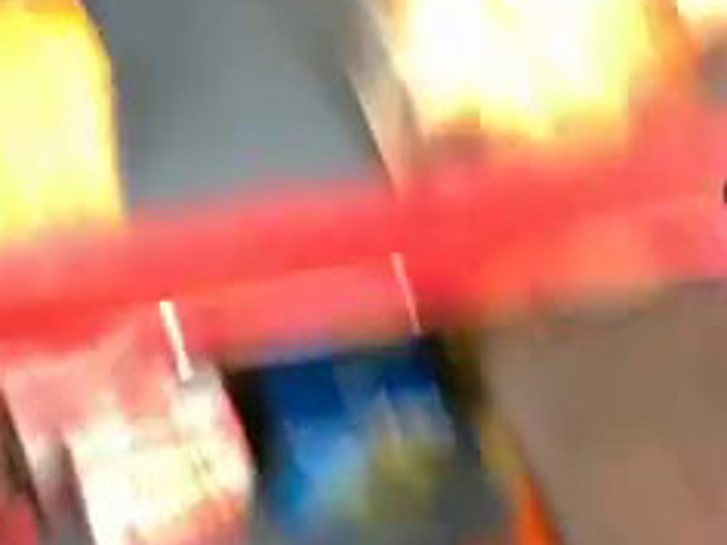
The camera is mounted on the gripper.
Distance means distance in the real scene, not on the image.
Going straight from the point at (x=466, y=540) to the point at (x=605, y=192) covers 17.2 in.
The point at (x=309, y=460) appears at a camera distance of 25.5 in.
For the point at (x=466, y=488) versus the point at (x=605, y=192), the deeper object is the point at (x=466, y=488).
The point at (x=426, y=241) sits 13.9 in from the camera.
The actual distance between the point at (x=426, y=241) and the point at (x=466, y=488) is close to 17.6 in.
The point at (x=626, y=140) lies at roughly 14.4 in from the camera.
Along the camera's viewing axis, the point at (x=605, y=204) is 14.4 in out.
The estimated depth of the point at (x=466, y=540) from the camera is 29.2 in.
